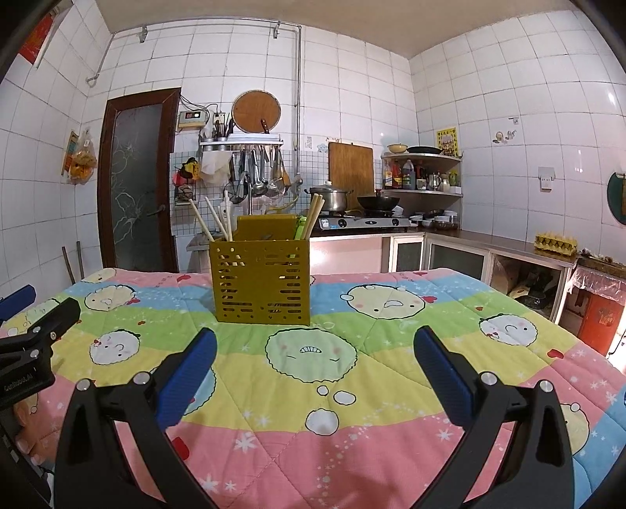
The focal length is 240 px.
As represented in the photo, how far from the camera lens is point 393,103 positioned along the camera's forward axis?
1959mm

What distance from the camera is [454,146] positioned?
176.2 cm

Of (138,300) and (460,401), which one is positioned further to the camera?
(138,300)

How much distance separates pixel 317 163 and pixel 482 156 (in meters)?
1.40

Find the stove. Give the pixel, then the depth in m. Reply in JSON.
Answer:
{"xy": [363, 222], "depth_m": 1.468}

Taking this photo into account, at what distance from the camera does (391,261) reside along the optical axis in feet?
5.02

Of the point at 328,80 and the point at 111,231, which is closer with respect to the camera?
the point at 111,231

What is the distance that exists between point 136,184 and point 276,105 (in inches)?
47.11

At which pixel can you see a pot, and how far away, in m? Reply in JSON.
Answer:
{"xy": [330, 198], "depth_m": 1.473}

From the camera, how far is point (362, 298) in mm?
432

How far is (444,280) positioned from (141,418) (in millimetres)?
559

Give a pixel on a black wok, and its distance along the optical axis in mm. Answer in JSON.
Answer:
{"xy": [377, 202], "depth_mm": 1594}

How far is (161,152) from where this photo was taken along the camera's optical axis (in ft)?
4.40

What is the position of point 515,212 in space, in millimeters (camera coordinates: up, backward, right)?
(341, -1330, 1525)

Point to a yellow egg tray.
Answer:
(555,244)

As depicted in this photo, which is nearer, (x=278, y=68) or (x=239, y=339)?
(x=239, y=339)

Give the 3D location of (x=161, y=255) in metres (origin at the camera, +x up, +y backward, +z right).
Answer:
(0.011, -1.499, -1.104)

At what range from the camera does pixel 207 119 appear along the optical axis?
1390mm

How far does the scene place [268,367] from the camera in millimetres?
252

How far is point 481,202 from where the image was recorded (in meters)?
1.61

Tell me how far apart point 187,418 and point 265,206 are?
5.281 feet
